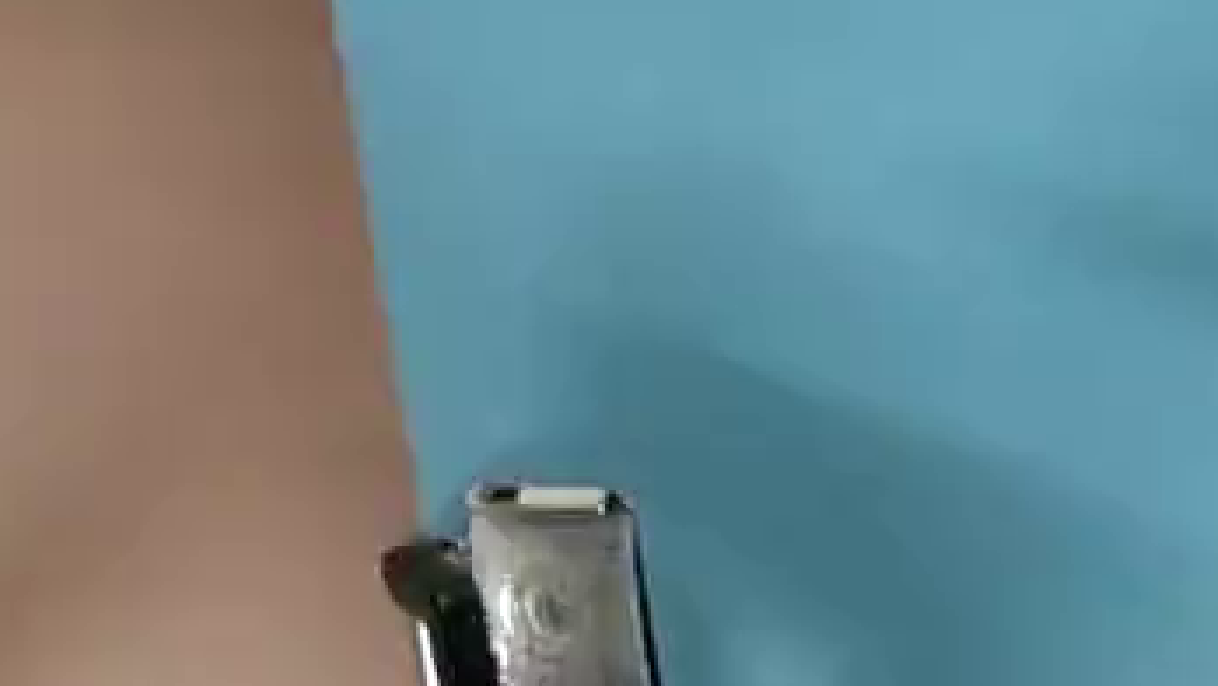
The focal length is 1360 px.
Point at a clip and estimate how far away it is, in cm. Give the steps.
Position in the image: (568, 638)
Opposite edges: (495, 656), (647, 638)
Apparent span = √((647 - 495)² + (656 - 638)²) = 153 px
Physical span ≈ 1.5 cm
Depth = focal length × physical span / apparent span = 1360 × 1.5 / 153 = 13.3 cm
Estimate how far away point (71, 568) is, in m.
0.295
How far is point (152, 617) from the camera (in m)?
0.293
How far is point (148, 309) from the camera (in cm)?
27.4
